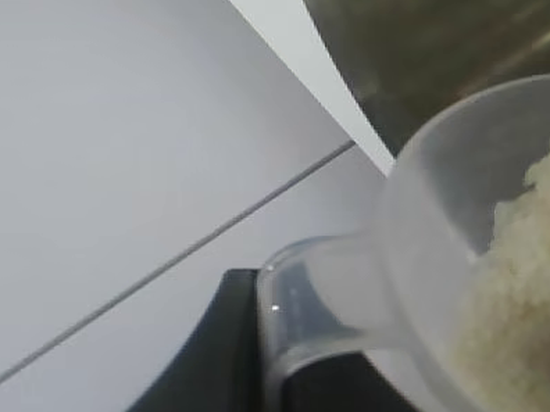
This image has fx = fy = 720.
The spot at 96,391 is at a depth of 490mm.
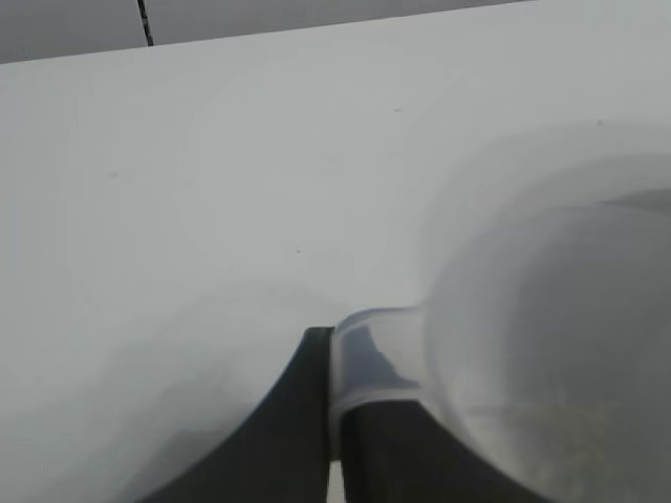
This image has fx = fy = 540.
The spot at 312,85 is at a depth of 308mm.
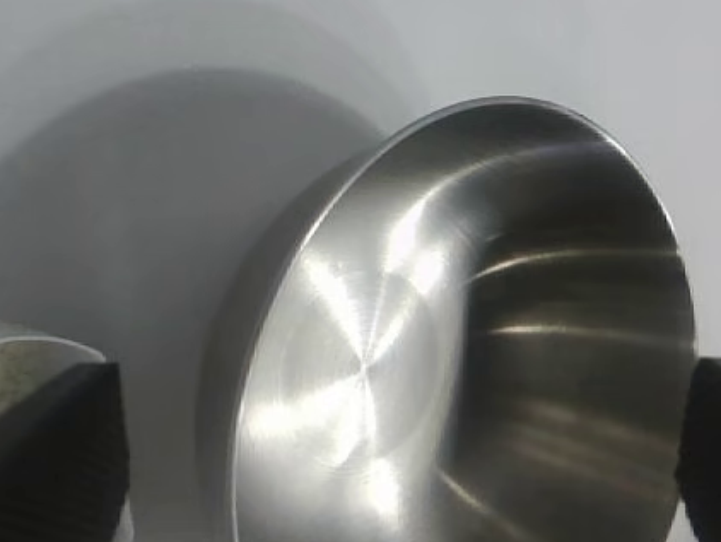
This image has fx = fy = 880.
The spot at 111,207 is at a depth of 324mm.
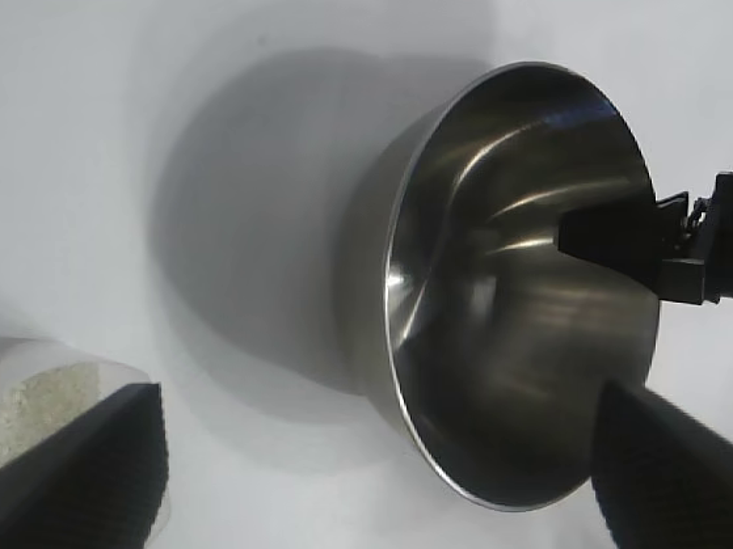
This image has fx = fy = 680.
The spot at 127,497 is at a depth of 108mm.
